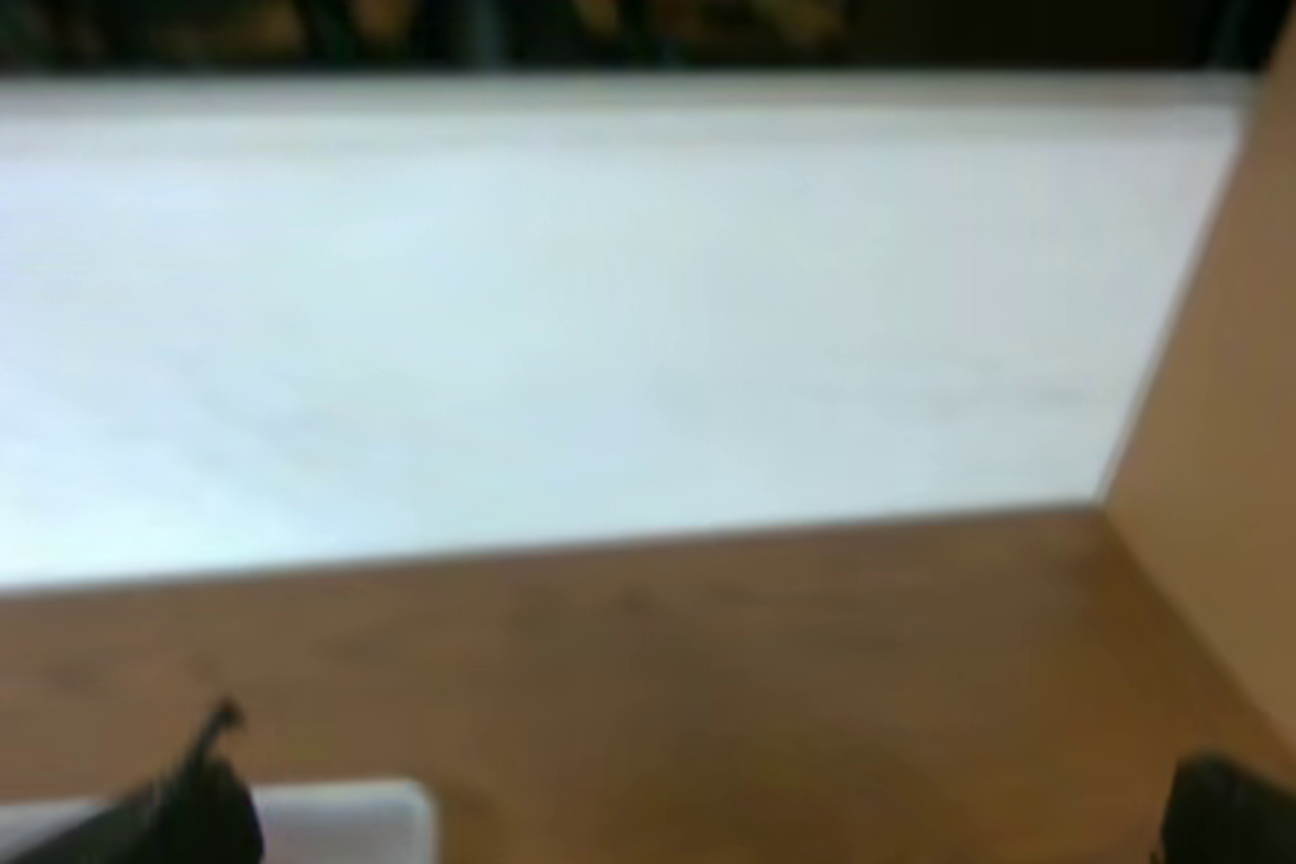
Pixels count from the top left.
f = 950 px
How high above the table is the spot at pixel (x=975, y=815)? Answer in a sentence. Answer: Its height is 0.0 inches.
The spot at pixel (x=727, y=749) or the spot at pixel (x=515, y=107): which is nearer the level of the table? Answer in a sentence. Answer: It's the spot at pixel (x=727, y=749).
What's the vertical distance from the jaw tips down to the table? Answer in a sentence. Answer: The tips are 18.3 inches up.
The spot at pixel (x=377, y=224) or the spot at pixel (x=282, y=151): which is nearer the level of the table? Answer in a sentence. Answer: It's the spot at pixel (x=377, y=224).
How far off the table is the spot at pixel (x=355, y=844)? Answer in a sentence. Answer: It's 2.0 inches up.
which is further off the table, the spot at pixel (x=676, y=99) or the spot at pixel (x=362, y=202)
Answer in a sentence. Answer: It's the spot at pixel (x=676, y=99).
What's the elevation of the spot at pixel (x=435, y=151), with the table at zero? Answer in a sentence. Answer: Its height is 13.4 inches.
